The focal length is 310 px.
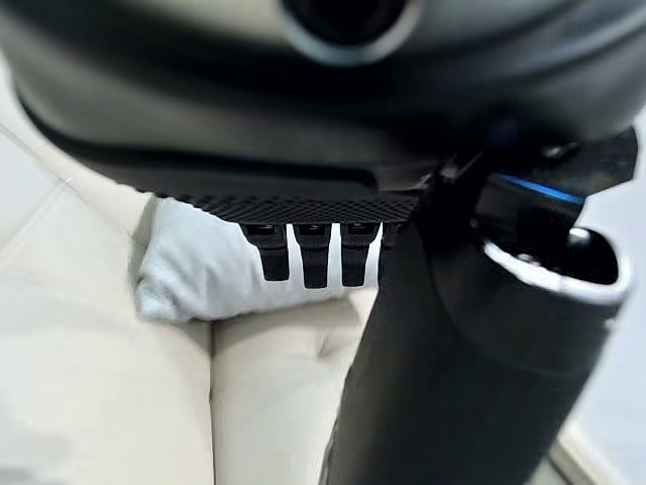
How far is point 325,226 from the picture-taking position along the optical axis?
0.137m

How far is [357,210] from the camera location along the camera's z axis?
0.081m

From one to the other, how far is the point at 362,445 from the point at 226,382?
0.445 m

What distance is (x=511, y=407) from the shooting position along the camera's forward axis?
63mm

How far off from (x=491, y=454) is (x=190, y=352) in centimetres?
48.3

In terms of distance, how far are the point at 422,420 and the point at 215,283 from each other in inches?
16.81

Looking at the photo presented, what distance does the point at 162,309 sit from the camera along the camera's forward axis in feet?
1.407

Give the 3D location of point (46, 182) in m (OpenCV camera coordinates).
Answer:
(-0.382, -0.094, 0.399)

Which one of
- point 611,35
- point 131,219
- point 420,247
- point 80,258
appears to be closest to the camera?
point 611,35

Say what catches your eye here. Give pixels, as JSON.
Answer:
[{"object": "pale cushion", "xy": [202, 269]}]

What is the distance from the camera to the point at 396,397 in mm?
74

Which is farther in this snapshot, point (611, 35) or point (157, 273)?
point (157, 273)

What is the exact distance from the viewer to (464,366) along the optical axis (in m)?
0.063

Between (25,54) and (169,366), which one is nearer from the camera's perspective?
(25,54)

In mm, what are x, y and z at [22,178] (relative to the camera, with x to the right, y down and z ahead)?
(-383, -92, 367)

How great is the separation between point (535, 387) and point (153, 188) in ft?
0.286

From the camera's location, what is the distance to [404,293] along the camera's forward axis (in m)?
0.070

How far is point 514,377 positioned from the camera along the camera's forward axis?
0.197 feet
